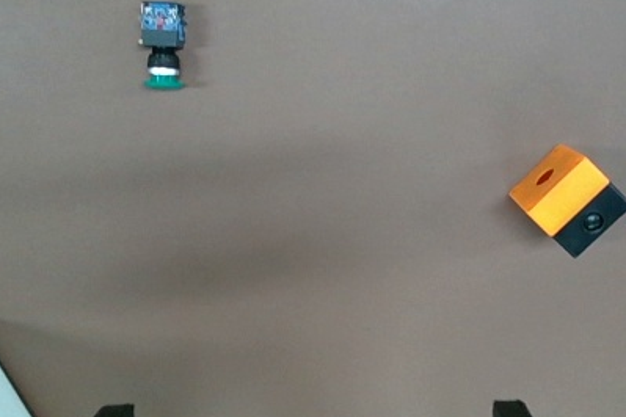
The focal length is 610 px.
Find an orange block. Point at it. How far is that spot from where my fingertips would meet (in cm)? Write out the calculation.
Where the fingertips would meet: pixel (315, 413), depth ≈ 16.4 cm
Orange block: pixel (565, 181), depth ≈ 53.7 cm
Ahead = object depth - fingertip depth = 53.7 - 16.4 = 37.3 cm
Right of the fingertips ≈ 19.7 cm
Down from the fingertips ≈ -7.0 cm
Straight-line distance = sqrt(ahead^2 + right^2 + down^2) = sqrt(37.3^2 + 19.7^2 + (-7.0)^2) = 42.8 cm
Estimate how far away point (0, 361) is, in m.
0.661
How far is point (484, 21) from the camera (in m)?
0.573
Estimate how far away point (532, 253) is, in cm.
62.9
